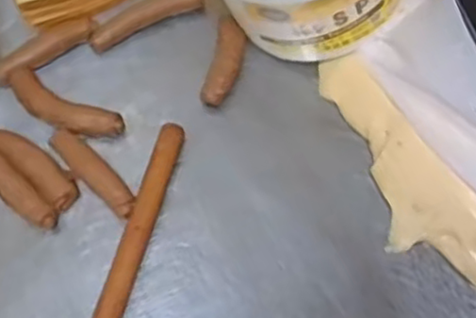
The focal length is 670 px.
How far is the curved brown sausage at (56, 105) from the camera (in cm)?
72.9
